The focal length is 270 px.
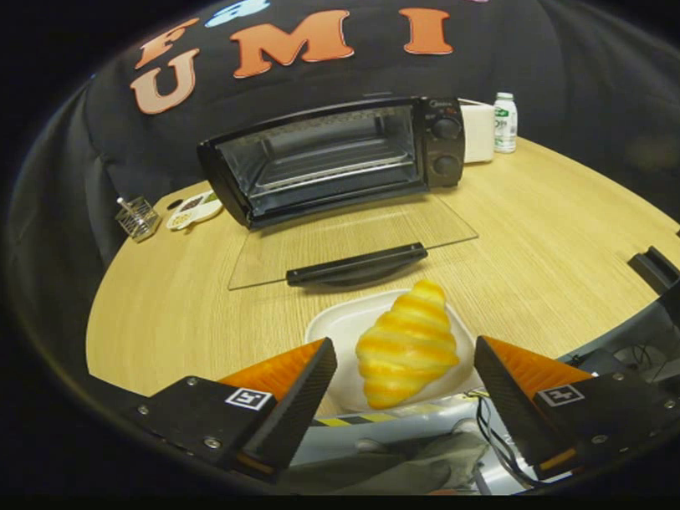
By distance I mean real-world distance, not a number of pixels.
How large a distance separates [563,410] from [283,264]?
0.34 metres

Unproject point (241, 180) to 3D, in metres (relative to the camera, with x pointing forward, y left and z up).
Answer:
(0.384, 0.155, 0.126)

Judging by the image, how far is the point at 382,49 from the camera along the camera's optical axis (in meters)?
0.59

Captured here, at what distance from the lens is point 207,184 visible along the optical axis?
29.35 inches

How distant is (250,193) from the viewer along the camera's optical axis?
1.316 feet

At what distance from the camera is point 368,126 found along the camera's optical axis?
512mm

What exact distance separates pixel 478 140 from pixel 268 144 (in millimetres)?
432

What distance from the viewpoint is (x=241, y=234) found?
44.2 cm

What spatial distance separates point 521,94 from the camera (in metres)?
0.65

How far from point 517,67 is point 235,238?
103.8 cm

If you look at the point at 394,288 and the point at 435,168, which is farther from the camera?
the point at 435,168

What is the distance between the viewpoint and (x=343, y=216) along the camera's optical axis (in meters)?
0.40

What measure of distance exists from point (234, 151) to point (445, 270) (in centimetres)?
35.4

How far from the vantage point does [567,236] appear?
0.26m

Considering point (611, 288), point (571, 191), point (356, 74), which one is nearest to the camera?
point (611, 288)

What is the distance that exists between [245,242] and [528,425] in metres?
0.43

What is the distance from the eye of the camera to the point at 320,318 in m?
0.26

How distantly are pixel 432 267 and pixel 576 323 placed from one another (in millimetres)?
173

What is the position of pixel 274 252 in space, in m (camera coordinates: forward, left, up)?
(0.380, 0.093, 0.004)

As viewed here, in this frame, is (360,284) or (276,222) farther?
(276,222)

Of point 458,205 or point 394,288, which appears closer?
point 394,288

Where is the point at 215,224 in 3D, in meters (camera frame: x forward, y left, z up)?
(0.499, 0.250, 0.066)

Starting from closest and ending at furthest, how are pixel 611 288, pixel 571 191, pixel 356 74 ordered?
1. pixel 611 288
2. pixel 571 191
3. pixel 356 74
